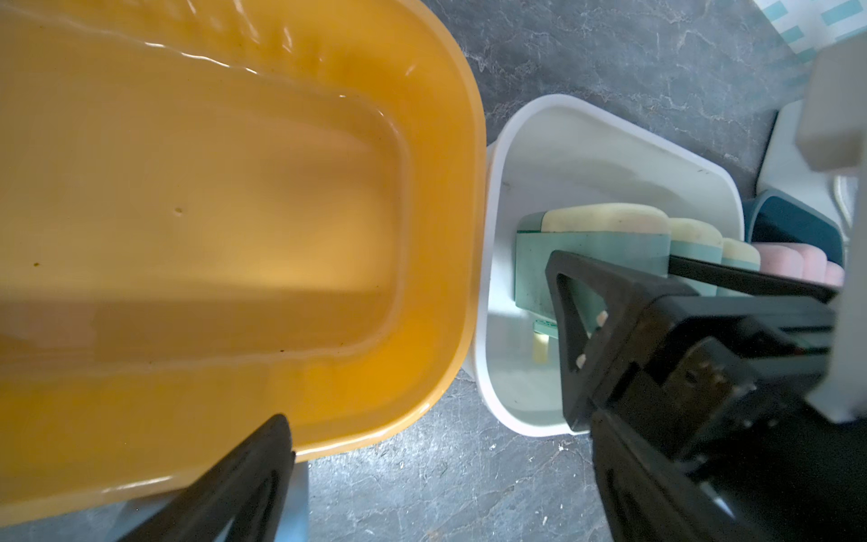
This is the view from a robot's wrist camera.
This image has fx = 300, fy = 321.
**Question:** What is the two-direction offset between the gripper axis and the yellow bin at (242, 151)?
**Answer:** 9.4cm left and 6.7cm up

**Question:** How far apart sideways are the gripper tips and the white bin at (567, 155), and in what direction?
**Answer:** 8.8cm right

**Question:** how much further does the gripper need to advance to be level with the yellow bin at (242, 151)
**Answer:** 9.0cm

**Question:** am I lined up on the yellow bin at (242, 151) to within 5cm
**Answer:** no

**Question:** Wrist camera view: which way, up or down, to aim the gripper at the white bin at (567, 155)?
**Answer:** up

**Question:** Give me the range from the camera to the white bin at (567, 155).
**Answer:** 20.6cm

